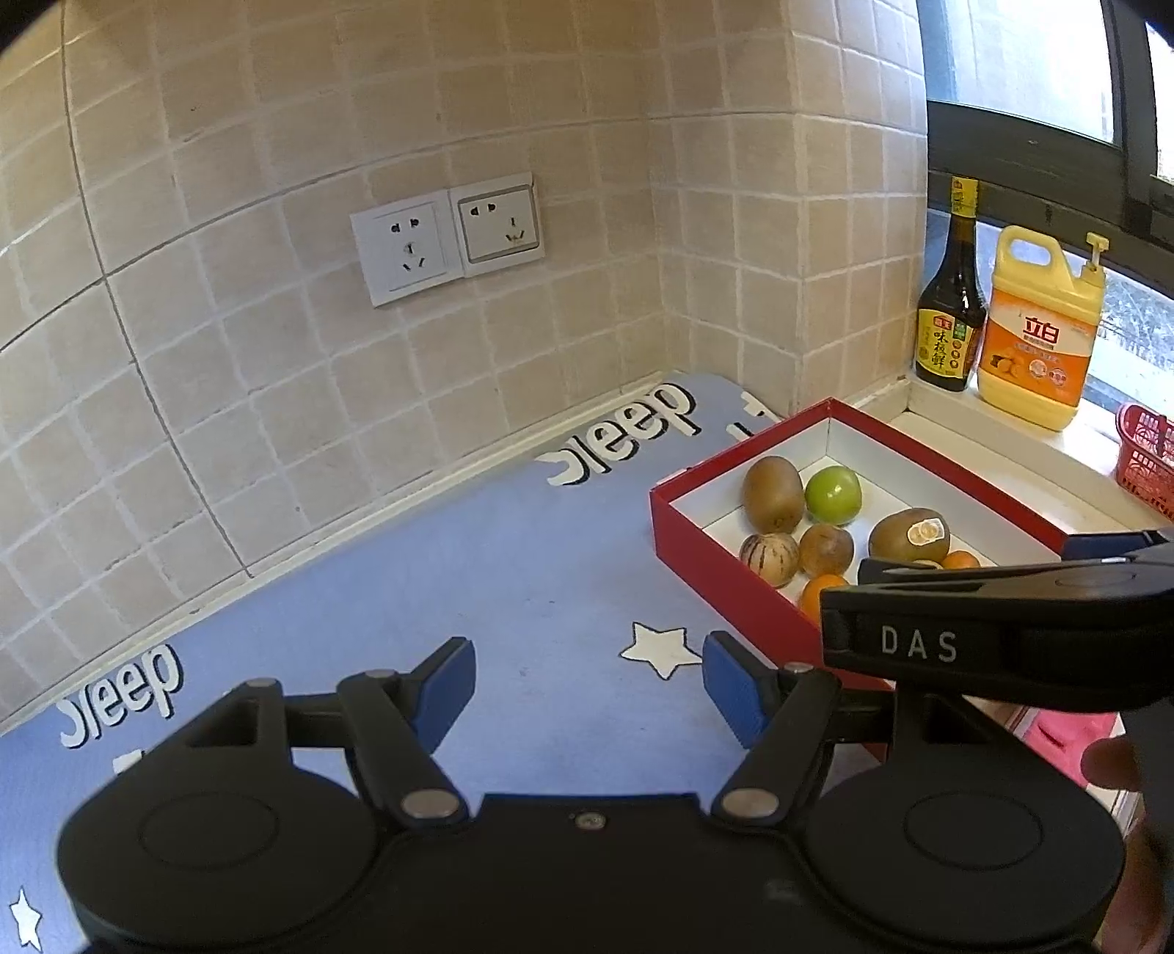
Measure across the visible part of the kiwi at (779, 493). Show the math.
Real span ≈ 5.1 cm
Edge pixels: (741, 496), (804, 492)
Span in the image = √((804 - 741)² + (496 - 492)²) = 63 px
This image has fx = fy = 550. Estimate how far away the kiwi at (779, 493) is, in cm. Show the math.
Distance = focal length · real span / span in the image = 550 · 5.1 / 63 = 44.5 cm
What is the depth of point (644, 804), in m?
0.061
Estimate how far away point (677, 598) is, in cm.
41.2
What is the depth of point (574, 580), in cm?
43.7
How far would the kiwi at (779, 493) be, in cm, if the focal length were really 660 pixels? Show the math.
Distance = focal length · real span / span in the image = 660 · 5.1 / 63 = 53.4 cm
